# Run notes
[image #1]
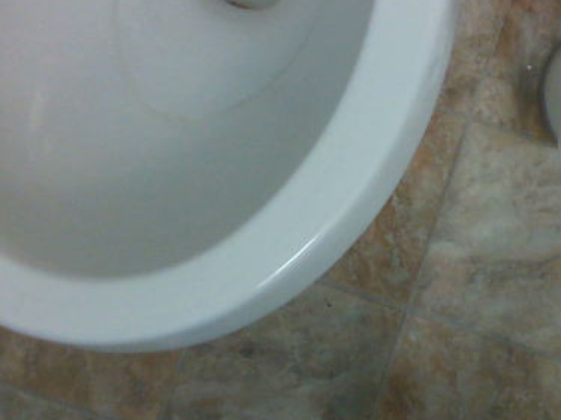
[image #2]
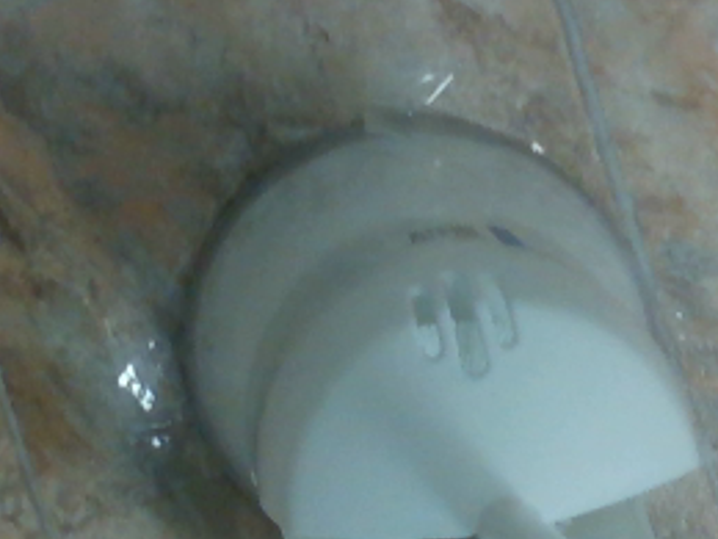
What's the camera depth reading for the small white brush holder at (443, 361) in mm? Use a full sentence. Relative to the camera, the small white brush holder at (443, 361) sits at a depth of 333 millimeters.
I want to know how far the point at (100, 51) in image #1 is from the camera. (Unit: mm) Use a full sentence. The camera is separated from the point at (100, 51) in image #1 by 697 millimeters.
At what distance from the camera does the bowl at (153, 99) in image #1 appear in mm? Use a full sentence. The bowl at (153, 99) in image #1 lies at roughly 704 millimeters from the camera.
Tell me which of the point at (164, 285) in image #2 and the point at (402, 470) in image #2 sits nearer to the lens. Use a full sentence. Of the point at (164, 285) in image #2 and the point at (402, 470) in image #2, the camera is closer to the point at (402, 470) in image #2.
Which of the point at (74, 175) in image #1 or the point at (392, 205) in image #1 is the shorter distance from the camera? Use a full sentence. Of the point at (74, 175) in image #1 and the point at (392, 205) in image #1, nearest the camera position is the point at (74, 175) in image #1.
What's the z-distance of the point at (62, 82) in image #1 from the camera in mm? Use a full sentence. From the lens, the point at (62, 82) in image #1 is about 677 millimeters away.
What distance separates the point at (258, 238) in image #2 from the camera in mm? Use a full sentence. The range from the camera to the point at (258, 238) in image #2 is 464 millimeters.
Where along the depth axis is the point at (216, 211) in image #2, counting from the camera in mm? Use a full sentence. The point at (216, 211) in image #2 appears at a camera distance of 490 millimeters.
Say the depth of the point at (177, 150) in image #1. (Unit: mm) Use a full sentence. The camera is separated from the point at (177, 150) in image #1 by 676 millimeters.
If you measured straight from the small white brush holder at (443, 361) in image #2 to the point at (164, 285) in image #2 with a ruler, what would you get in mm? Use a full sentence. Measured in 3D, the distance from the small white brush holder at (443, 361) in image #2 to the point at (164, 285) in image #2 is 177 millimeters.
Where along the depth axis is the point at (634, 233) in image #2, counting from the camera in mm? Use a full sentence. From where the picture was taken, the point at (634, 233) in image #2 is about 497 millimeters away.
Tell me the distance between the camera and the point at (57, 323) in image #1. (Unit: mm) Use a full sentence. From the lens, the point at (57, 323) in image #1 is about 544 millimeters away.
